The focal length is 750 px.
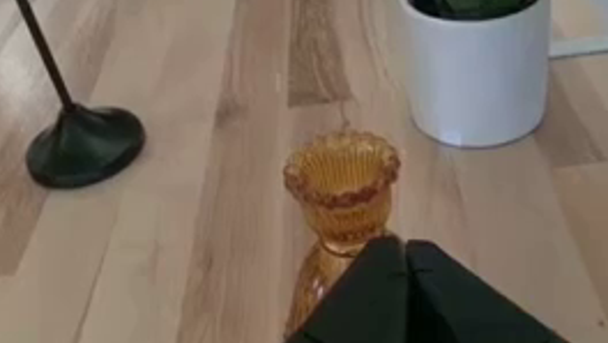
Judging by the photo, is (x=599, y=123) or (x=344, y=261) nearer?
(x=344, y=261)

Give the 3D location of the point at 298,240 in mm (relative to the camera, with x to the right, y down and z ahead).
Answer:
(-2, 32, 353)

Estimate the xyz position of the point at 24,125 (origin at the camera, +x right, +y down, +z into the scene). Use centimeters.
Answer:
(-17.4, -2.9, 47.2)

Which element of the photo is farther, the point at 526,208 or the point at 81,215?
the point at 81,215

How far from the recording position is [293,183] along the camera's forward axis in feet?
0.80

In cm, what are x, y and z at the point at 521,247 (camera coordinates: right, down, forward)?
(9.6, 3.3, 32.7)

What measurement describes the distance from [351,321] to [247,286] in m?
0.26

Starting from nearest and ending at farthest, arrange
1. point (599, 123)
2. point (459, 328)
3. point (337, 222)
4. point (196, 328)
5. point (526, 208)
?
point (459, 328) < point (337, 222) < point (196, 328) < point (526, 208) < point (599, 123)

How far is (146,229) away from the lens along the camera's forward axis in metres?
0.38

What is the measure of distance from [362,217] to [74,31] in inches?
15.53

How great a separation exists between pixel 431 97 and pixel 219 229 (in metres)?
0.12

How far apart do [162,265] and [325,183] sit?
140 mm

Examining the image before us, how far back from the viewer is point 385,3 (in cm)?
52.9

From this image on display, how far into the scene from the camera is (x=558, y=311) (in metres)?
0.30

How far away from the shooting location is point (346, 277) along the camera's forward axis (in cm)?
9.0

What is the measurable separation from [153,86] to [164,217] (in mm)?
135

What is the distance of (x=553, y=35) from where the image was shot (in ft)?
1.51

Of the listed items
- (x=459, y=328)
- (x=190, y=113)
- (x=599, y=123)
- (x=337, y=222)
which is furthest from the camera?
(x=190, y=113)

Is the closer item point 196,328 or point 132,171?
point 196,328

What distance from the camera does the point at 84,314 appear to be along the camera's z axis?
338 millimetres

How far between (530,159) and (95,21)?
0.36 m

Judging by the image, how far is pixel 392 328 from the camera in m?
0.08

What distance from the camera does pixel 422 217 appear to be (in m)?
0.35
